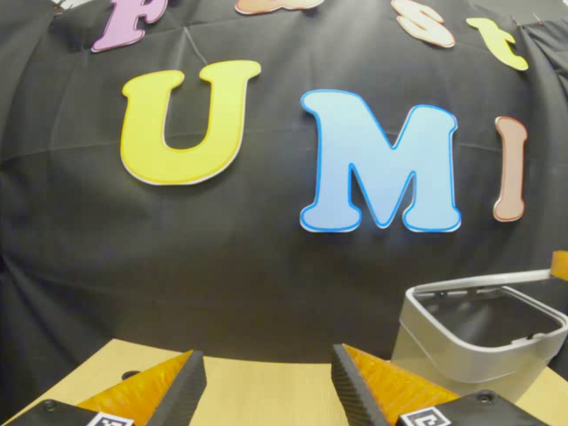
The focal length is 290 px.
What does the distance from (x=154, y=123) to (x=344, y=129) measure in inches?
16.94

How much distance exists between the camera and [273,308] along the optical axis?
584 millimetres

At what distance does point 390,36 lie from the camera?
1.916 feet

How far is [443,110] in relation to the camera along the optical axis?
0.582 meters

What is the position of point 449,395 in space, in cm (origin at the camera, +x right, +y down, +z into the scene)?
(6.7, 7.8, 7.3)

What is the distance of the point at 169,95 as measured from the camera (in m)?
0.584

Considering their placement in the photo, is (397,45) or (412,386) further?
(397,45)

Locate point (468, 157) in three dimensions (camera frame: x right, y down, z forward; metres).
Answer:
(0.464, -0.168, 0.584)

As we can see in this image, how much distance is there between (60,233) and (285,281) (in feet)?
1.982

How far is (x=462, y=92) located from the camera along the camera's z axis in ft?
1.947

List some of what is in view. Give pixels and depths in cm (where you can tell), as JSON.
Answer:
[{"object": "wooden table", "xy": [264, 425], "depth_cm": 37.1}, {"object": "white desktop bin", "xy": [478, 342]}]

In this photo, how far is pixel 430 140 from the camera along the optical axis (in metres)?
0.577

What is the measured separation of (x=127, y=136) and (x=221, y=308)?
1.679 ft

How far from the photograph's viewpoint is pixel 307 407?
1.415 feet

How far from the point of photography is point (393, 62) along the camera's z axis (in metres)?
0.589

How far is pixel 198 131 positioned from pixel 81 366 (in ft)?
2.278

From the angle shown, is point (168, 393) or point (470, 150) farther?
point (470, 150)
